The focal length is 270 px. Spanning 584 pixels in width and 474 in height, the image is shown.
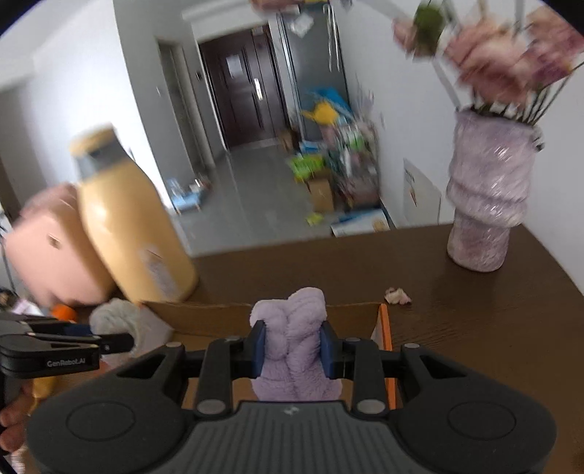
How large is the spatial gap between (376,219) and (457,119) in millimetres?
1120

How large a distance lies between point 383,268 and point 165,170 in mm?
2815

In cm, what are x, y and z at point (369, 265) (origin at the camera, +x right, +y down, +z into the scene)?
(12.1, 0.4, 42.2)

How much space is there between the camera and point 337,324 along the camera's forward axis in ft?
0.970

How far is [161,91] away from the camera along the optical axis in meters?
2.370

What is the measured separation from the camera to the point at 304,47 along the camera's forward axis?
6.681 feet

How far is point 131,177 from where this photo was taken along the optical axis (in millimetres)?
330

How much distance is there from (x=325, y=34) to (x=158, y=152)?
81.91 inches

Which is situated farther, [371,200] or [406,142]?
[371,200]

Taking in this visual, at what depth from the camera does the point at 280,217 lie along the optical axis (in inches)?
88.46

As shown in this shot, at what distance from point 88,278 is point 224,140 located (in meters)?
4.508

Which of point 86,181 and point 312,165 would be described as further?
point 312,165

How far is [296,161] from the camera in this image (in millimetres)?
2533

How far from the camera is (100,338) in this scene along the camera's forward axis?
0.598 ft

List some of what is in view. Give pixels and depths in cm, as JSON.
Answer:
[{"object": "worktop", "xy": [475, 328], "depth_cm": 28.9}, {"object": "fluffy purple cloth", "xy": [296, 343], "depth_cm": 12.1}, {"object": "shared cardboard box", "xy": [204, 317], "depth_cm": 33.2}]

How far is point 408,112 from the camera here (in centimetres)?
103.9

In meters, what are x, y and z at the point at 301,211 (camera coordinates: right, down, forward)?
(0.067, -0.434, 2.241)

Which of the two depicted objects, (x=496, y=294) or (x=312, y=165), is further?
(x=312, y=165)
